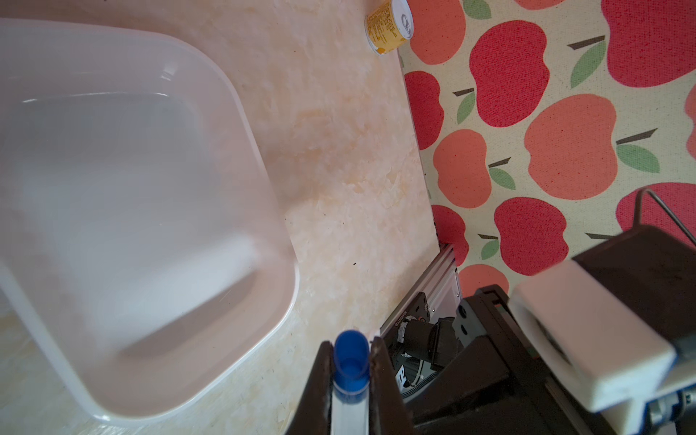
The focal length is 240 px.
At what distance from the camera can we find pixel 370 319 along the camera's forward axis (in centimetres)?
42.6

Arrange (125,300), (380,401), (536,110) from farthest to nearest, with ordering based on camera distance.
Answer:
(536,110), (125,300), (380,401)

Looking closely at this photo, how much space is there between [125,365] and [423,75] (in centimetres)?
71.3

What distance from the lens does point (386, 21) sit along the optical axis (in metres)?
0.441

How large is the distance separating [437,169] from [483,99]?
183mm

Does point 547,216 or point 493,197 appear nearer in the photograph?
point 547,216

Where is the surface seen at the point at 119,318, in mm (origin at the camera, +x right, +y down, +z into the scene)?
(-183, 80, 199)

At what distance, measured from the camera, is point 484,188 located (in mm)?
600

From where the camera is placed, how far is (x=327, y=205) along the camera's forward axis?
1.219 feet

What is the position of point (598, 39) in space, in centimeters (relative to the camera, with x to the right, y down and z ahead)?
(43.3, -27.5, 41.2)

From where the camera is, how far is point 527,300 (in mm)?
76

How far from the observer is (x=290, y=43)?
1.120 feet

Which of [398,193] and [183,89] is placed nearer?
[183,89]

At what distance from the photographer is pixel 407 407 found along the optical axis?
0.118m

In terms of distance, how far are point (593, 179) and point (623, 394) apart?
1.934ft

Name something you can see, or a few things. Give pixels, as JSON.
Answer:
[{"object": "clear test tube", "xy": [350, 407]}]

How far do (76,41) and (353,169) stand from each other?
0.329m

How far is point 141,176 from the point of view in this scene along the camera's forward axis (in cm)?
21.4
